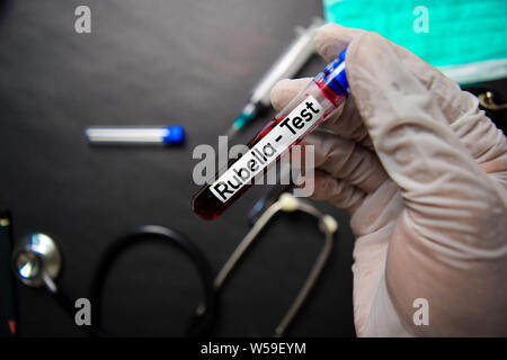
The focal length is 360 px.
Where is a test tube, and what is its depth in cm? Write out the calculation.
Location: (276, 140)
Edges: (197, 214), (346, 50)
Span in pixels = sqrt((346 - 197)^2 + (214 - 50)^2) = 222 px
Physical span ≈ 11.6 cm
Distance from the camera = focal length * physical span / span in pixels = 360 * 11.6 / 222 = 18.8 cm
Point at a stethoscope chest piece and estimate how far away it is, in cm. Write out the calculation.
Location: (37, 261)
Edges: (32, 234), (50, 290)
Span in pixels = sqrt((50 - 32)^2 + (290 - 234)^2) = 59 px
Physical span ≈ 5.0 cm
Distance from the camera = focal length * physical span / span in pixels = 360 * 5.0 / 59 = 30.5 cm
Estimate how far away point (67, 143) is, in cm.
30.8
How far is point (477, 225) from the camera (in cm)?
17.2
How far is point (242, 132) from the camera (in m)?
0.291
